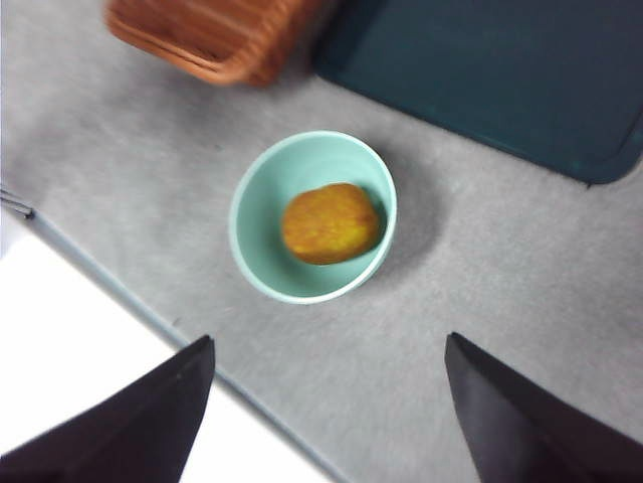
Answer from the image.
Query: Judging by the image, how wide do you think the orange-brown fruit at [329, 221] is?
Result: ~2.7 inches.
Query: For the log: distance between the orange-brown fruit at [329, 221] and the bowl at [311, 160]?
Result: ~2.3 inches.
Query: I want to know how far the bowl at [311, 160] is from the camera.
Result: ~13.4 inches.
